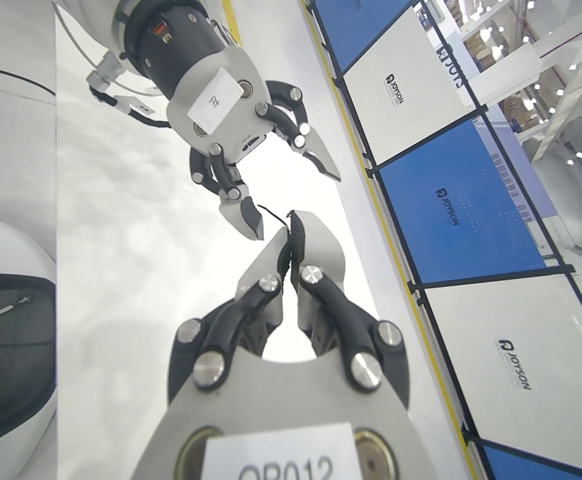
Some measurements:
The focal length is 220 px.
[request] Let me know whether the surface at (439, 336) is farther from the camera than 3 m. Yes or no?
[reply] no
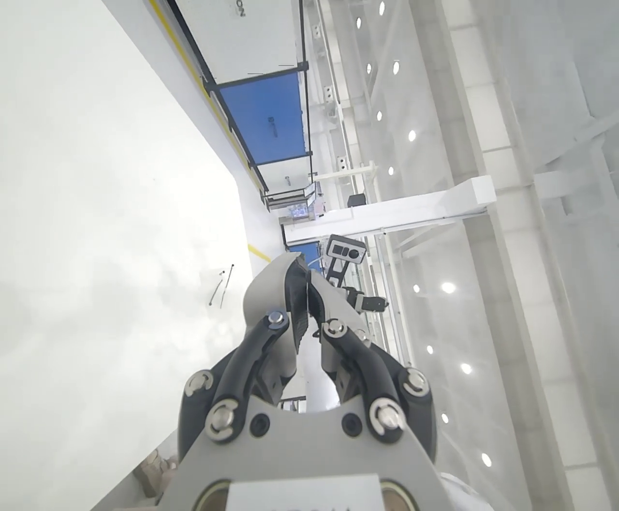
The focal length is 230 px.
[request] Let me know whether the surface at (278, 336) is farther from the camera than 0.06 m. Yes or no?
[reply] yes
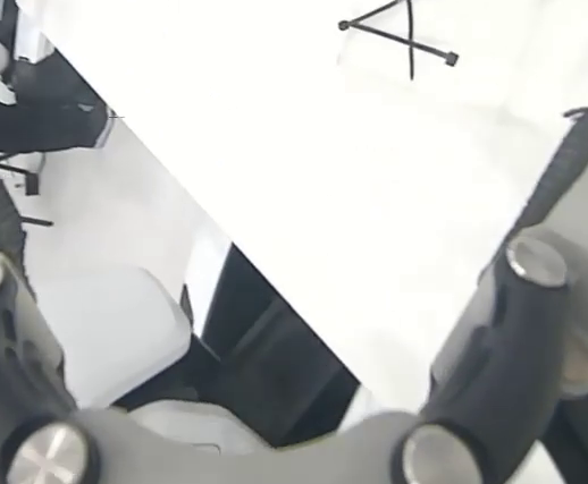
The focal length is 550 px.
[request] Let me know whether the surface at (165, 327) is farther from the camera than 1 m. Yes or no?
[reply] no
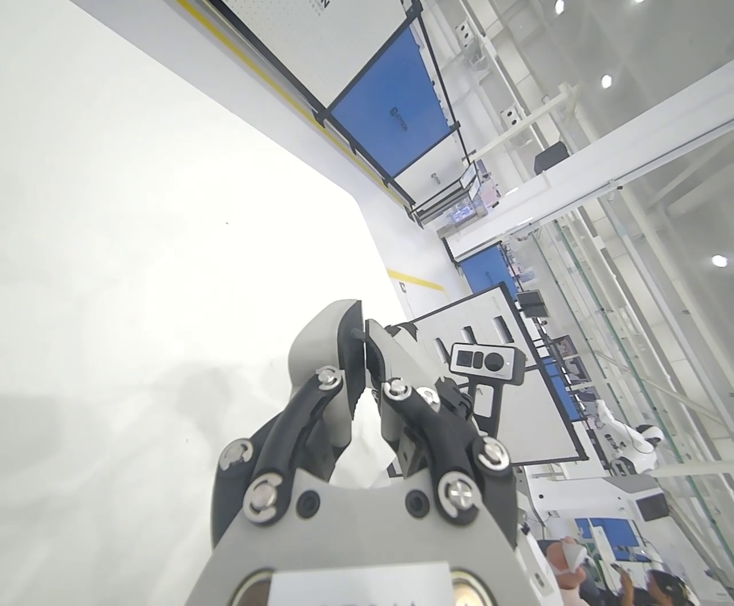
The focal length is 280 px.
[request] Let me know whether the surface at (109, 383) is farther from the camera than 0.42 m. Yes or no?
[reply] no
